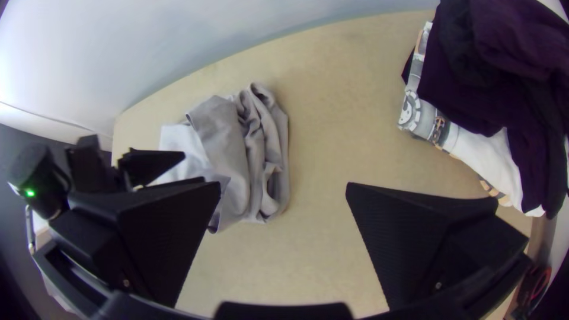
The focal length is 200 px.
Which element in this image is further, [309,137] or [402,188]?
[309,137]

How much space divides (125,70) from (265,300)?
643 millimetres

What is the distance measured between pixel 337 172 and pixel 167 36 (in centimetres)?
43.7

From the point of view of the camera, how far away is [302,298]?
0.26 metres

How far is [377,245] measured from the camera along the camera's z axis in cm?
7.2

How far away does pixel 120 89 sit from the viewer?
0.48 metres

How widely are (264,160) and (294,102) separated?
4.11 inches

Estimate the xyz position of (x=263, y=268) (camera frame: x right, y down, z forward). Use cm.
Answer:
(-3.7, 22.5, 29.2)

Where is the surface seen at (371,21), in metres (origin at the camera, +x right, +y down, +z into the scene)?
(0.154, -0.203, 0.296)

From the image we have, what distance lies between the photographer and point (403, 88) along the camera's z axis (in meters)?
0.26

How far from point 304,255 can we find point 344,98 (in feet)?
0.81

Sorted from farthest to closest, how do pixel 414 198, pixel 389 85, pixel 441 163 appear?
pixel 389 85
pixel 441 163
pixel 414 198

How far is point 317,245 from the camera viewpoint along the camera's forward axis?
0.27 m

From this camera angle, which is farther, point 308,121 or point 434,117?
point 308,121

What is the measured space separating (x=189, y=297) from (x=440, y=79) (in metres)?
0.62

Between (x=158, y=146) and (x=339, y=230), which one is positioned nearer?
(x=339, y=230)

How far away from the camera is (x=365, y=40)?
0.30 metres

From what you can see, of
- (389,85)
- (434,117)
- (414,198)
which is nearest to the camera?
(414,198)

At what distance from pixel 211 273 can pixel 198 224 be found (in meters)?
0.37

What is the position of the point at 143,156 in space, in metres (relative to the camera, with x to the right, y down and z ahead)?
(-0.181, 0.026, 0.214)

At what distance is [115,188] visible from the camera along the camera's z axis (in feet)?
0.49

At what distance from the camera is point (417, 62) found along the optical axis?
195 mm

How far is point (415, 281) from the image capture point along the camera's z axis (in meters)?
0.04
